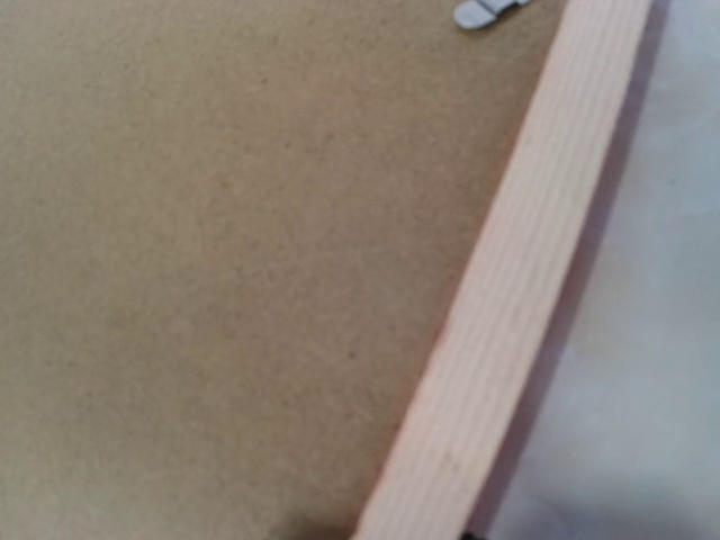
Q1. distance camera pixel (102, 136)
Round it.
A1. Somewhere near 14 cm.

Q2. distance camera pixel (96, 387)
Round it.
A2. Somewhere near 12 cm.

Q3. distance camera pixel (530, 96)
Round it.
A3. Somewhere near 12 cm.

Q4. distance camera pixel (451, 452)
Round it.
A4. Somewhere near 9 cm.

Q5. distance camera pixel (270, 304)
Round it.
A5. Somewhere near 12 cm.

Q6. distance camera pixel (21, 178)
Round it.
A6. Somewhere near 14 cm.

